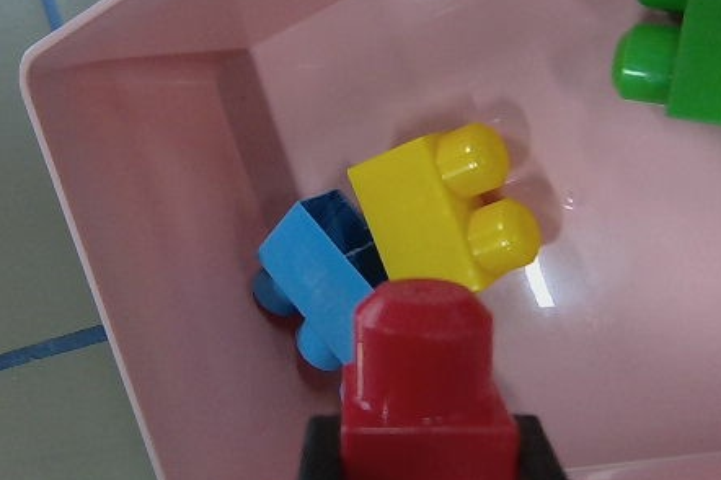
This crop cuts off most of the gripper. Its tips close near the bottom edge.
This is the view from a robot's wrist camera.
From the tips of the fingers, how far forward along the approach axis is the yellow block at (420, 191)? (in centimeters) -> Approx. 13.7 cm
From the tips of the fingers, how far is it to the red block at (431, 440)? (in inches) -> Approx. 1.1 in
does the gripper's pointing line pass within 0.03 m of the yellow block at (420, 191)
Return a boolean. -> False
